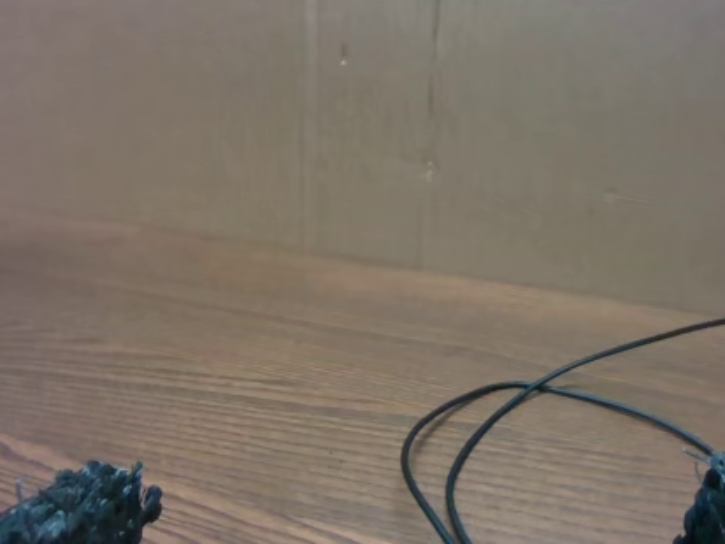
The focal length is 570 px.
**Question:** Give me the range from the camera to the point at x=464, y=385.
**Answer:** 442 millimetres

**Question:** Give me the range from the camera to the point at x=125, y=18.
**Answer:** 687 millimetres

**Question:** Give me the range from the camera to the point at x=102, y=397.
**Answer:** 434 millimetres

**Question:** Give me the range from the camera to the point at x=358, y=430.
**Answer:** 395 millimetres

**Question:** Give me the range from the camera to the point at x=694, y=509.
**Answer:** 90 millimetres

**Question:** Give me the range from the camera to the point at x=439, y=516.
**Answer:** 325 millimetres

